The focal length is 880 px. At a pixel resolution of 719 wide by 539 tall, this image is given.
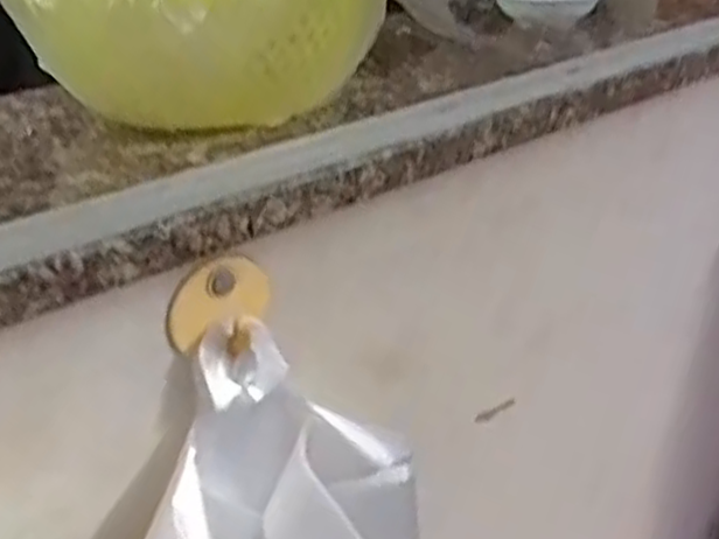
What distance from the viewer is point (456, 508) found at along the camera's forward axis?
80.1cm

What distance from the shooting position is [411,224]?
1.755 feet

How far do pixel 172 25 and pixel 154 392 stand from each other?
0.164 metres

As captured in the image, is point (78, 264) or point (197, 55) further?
point (197, 55)

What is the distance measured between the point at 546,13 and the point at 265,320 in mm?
269

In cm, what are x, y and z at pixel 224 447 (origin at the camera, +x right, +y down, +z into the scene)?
(-6.7, 8.8, 44.0)

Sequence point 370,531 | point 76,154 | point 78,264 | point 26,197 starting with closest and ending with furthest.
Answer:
point 78,264
point 26,197
point 76,154
point 370,531

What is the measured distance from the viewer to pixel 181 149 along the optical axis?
378mm

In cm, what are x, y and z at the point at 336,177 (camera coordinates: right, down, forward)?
(-0.9, -3.7, 35.9)

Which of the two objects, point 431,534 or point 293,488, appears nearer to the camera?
point 293,488

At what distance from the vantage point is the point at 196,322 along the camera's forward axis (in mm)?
394

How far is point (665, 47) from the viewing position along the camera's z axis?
49.3cm

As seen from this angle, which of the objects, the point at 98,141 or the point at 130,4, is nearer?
the point at 130,4

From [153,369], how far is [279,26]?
0.160 metres

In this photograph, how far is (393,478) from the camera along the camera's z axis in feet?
1.612

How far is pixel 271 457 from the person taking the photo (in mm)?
447

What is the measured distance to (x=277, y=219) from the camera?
346 millimetres

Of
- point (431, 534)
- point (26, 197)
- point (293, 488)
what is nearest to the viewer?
point (26, 197)

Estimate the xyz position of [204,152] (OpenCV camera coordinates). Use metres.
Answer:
(-0.065, -0.050, 0.371)

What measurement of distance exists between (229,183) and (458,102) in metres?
0.126

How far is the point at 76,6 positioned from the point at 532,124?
211 millimetres

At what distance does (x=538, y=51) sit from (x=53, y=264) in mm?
310

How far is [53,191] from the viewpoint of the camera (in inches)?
13.50
